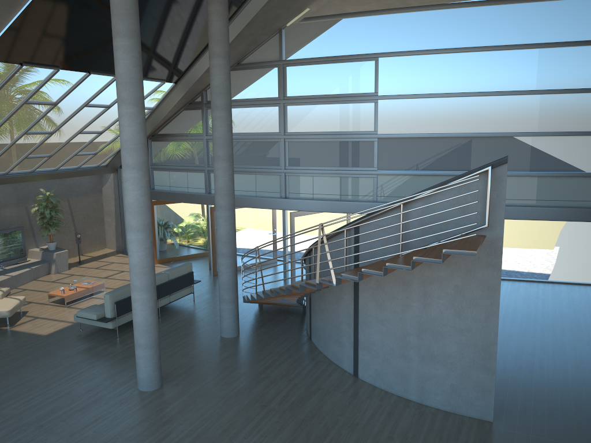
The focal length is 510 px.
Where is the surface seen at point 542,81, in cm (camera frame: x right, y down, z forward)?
(534, -303, 1105)

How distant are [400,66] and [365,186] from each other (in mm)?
2910

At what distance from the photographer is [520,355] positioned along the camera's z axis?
29.9 ft

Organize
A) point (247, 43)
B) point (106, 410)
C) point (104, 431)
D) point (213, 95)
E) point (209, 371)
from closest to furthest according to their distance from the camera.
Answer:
point (104, 431) < point (106, 410) < point (209, 371) < point (213, 95) < point (247, 43)

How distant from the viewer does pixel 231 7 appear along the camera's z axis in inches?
418

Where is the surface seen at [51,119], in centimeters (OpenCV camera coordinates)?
(-553, -232, 1158)

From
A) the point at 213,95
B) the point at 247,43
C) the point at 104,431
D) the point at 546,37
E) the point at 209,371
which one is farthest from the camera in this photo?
the point at 247,43

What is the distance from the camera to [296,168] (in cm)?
1325

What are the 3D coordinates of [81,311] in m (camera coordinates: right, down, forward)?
(-4.23, 1.78, 10.09)

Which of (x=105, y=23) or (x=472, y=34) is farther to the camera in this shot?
(x=472, y=34)

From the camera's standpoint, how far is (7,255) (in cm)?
1434

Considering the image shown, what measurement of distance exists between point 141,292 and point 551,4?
1004 centimetres

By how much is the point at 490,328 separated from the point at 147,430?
191 inches

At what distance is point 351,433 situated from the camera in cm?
683

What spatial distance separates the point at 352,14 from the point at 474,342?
8301 millimetres

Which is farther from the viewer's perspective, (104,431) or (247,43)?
(247,43)

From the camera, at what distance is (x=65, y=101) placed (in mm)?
11130

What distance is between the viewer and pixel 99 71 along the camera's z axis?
10568 millimetres

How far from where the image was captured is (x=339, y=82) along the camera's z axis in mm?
12437

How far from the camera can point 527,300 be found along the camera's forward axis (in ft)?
39.4

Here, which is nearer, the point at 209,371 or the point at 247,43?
the point at 209,371

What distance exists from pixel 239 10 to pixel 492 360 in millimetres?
8385

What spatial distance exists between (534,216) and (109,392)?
30.3ft
